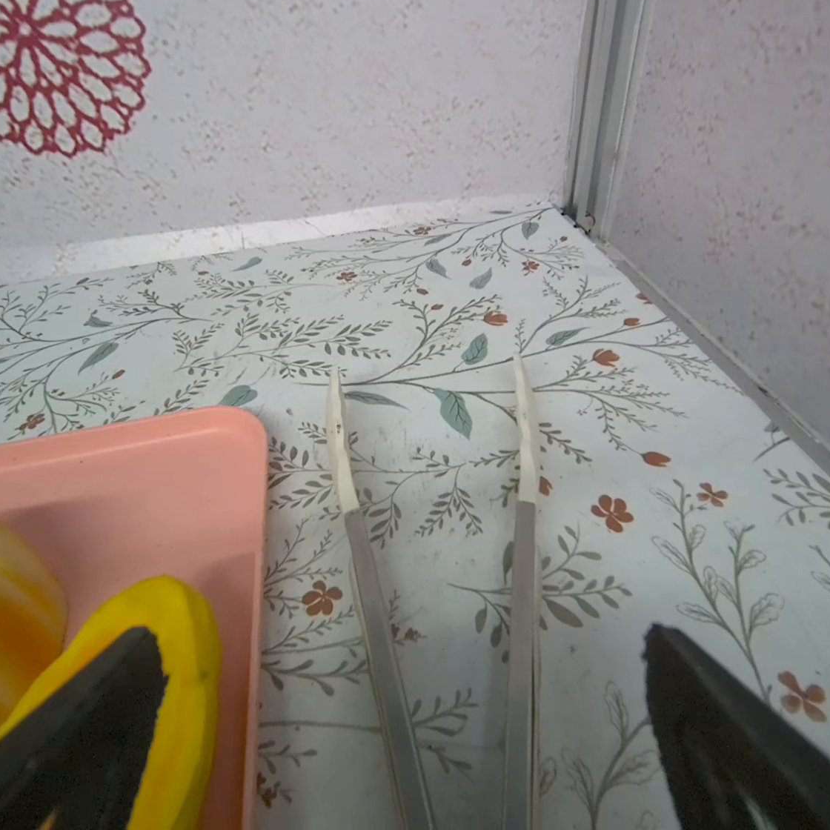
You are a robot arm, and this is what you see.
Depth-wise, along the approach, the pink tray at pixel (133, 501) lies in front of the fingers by 12.5 cm.
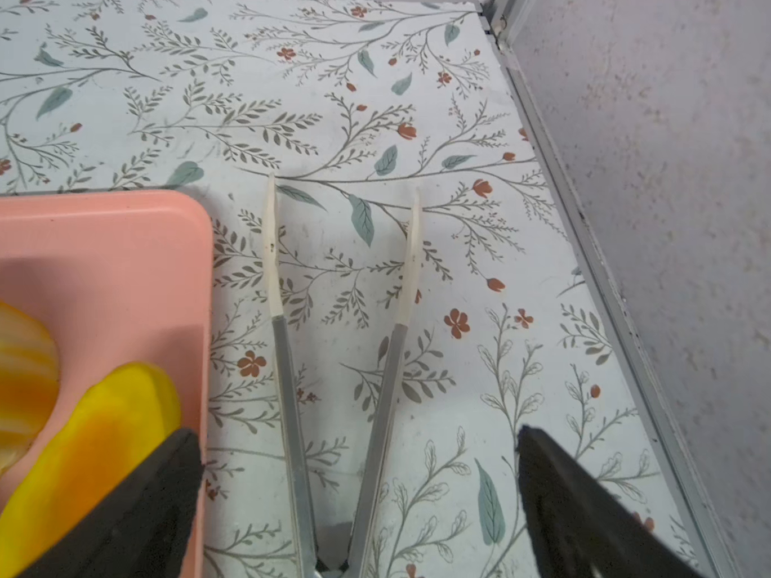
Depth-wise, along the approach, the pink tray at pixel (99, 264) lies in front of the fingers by 13.6 cm.
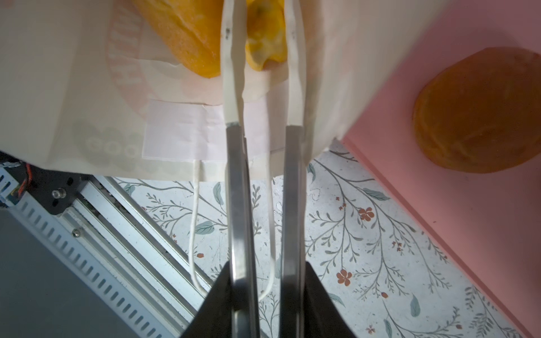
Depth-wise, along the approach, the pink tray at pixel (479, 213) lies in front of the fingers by 8.4 cm.
